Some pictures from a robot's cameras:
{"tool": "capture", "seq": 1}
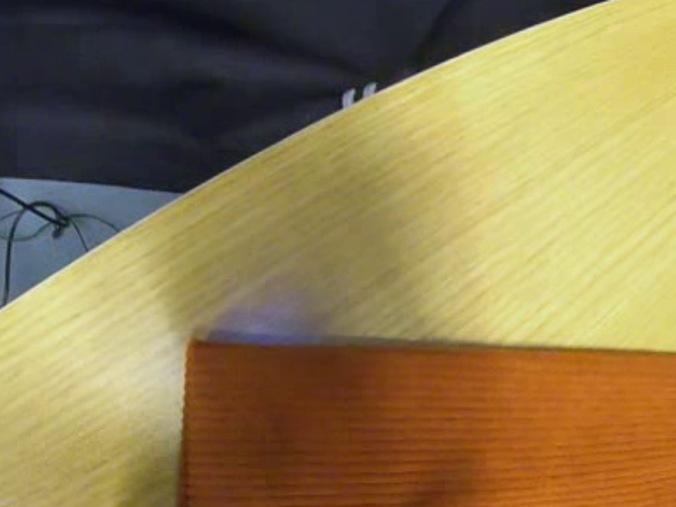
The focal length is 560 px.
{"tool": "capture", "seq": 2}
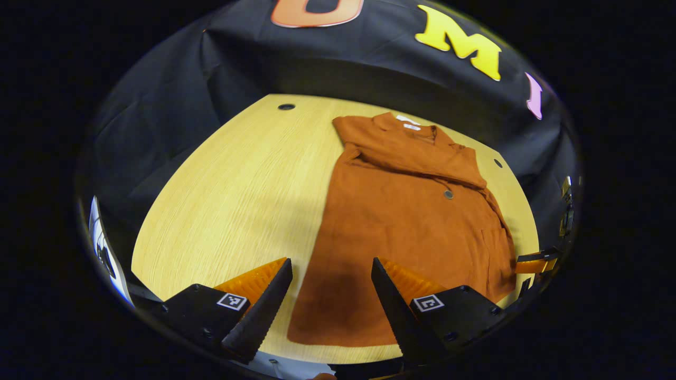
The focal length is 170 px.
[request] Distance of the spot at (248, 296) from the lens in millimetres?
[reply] 68
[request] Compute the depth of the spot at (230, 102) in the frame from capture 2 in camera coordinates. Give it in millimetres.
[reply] 398
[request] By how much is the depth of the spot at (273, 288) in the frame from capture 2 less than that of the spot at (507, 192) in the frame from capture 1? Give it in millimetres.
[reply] 66
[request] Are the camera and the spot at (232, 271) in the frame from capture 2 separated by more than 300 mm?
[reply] no
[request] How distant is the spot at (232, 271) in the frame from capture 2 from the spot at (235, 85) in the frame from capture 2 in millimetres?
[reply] 549
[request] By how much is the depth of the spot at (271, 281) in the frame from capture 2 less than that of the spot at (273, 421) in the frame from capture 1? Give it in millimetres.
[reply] 34
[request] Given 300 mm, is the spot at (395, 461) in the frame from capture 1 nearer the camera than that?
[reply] yes
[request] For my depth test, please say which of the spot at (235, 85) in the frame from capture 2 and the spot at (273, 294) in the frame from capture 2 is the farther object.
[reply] spot at (235, 85) in the frame from capture 2
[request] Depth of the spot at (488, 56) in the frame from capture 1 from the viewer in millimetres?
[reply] 159
